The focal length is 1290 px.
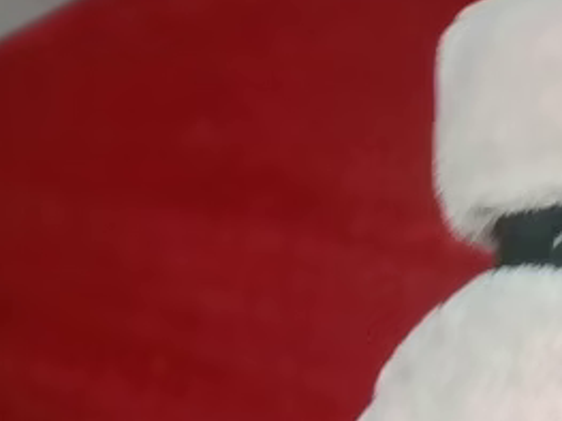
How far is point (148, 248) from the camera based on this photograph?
1.289ft

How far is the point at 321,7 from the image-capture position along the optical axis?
41.0cm

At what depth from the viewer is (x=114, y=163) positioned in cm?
40.8

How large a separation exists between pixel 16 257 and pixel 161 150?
0.179 ft

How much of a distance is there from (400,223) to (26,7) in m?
0.185

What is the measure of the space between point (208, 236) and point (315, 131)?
0.046 metres

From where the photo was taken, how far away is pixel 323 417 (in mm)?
365

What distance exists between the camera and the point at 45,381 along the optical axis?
0.383 metres

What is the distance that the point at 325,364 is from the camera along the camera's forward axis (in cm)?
36.9

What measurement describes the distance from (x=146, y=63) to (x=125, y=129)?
0.024 meters

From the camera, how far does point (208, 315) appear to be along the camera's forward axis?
0.381 metres

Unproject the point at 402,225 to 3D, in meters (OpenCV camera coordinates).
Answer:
(0.036, 0.004, 0.381)

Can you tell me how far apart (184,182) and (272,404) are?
7.6 cm

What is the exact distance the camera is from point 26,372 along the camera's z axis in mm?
385

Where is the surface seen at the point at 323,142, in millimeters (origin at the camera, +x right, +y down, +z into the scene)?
(13, -21, 394)

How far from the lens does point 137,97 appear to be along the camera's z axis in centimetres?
41.6

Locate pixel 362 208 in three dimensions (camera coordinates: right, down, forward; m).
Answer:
(0.024, -0.001, 0.383)

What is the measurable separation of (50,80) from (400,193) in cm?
12.4
